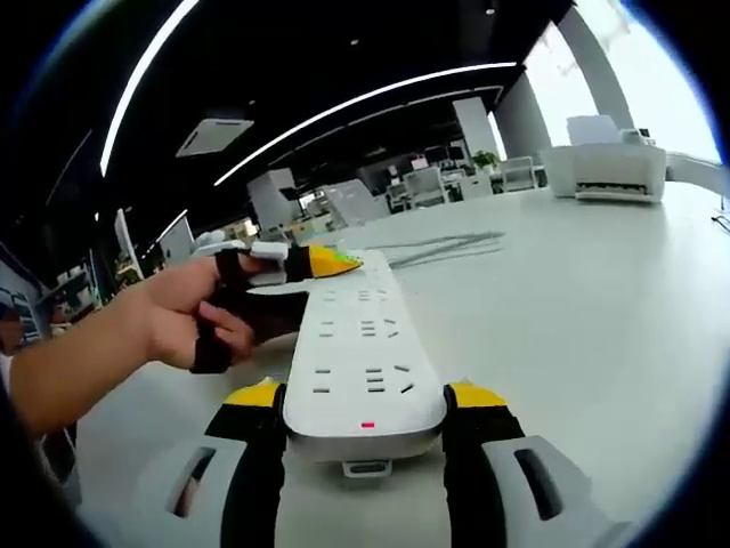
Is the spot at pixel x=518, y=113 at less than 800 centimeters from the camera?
Yes
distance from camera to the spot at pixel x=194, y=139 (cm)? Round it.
Roughly 218 centimeters from the viewpoint.
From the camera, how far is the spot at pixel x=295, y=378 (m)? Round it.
That's 0.10 meters.
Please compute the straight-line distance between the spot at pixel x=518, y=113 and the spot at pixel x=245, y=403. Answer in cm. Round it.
About 569 centimeters, straight-line.
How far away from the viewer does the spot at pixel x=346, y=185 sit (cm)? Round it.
Its depth is about 147 centimeters.
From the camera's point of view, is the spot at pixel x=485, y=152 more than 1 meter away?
Yes
